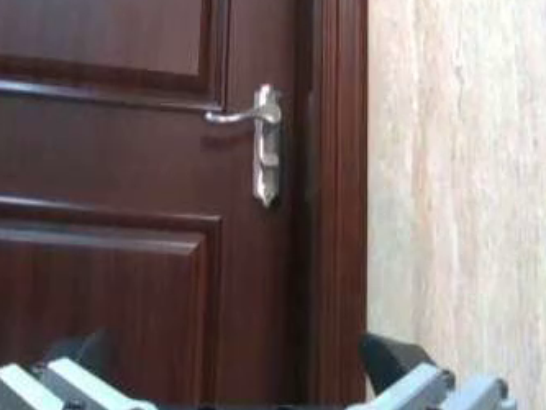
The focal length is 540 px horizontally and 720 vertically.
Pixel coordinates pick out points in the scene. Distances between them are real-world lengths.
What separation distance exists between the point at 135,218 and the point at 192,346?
0.17 metres

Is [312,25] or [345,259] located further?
[312,25]

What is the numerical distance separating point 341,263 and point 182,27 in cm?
37.7

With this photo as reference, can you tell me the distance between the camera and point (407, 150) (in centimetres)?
79.6

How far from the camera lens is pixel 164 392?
785mm

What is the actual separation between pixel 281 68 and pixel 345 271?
28.0 centimetres

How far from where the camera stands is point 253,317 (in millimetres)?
820

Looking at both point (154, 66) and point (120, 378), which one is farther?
point (154, 66)

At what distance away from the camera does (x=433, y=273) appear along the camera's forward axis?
0.78m

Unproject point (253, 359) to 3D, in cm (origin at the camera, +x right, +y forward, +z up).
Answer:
(-3.3, 81.5, -17.4)

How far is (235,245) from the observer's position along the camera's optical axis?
823 mm

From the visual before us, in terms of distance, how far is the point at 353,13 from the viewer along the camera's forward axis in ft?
2.58

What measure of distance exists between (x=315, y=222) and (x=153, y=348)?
278 mm

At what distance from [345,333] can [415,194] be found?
0.19 metres

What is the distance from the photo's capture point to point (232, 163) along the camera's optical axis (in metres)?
0.83

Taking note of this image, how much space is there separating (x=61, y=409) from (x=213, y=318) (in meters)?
0.68

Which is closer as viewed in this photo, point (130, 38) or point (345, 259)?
point (345, 259)

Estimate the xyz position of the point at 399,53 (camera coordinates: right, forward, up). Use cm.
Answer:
(18.4, 81.0, 17.0)

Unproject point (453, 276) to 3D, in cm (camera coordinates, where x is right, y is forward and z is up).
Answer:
(24.9, 78.9, -7.4)

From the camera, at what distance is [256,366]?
32.09 inches

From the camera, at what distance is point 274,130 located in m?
0.85
